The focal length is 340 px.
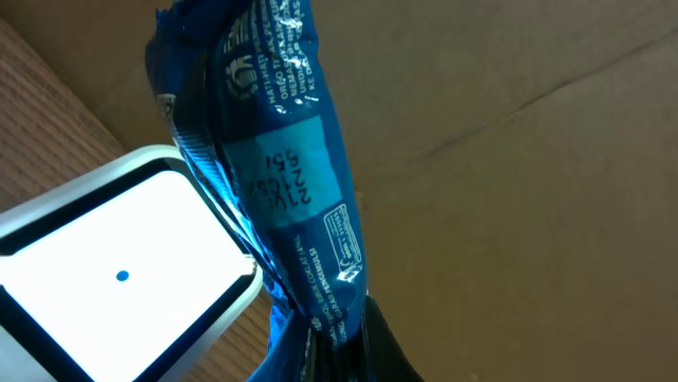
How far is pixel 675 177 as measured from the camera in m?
0.18

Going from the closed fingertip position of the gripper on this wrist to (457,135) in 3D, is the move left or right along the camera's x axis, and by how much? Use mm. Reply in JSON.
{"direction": "right", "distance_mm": 70}

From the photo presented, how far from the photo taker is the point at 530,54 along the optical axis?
0.17 metres

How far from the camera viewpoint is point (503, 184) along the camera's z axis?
0.21m

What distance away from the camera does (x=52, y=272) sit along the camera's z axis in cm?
12.0

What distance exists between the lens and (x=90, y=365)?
120mm

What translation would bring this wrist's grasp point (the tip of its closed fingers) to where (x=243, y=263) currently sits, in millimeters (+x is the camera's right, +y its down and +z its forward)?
(-45, 1, 73)

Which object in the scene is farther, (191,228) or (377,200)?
(377,200)

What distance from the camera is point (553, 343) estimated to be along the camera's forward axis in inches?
10.08

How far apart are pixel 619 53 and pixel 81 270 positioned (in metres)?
0.25

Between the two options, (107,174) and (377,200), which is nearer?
(107,174)

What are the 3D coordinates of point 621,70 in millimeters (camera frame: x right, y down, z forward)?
(139, -58, 165)

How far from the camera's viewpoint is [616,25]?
0.16 metres

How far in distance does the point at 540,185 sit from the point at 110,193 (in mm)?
221

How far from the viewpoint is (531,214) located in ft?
0.69

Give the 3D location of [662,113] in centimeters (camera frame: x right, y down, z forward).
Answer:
(16.3, -3.8, 17.0)

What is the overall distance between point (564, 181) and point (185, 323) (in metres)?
0.21

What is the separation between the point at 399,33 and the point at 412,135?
0.06 m

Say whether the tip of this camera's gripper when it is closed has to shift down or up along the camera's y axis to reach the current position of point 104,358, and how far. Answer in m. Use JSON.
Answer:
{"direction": "down", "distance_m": 0.026}

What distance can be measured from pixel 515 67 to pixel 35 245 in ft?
0.72

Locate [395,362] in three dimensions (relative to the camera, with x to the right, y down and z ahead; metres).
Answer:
(0.011, 0.030, 0.060)

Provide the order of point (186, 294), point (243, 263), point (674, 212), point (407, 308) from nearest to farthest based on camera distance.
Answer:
1. point (186, 294)
2. point (243, 263)
3. point (674, 212)
4. point (407, 308)

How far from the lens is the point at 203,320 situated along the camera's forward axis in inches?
5.79

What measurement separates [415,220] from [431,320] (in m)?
0.10

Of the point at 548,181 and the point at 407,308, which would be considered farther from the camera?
the point at 407,308

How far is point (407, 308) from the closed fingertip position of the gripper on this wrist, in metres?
0.19

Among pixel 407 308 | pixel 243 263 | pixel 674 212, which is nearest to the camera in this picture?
pixel 243 263
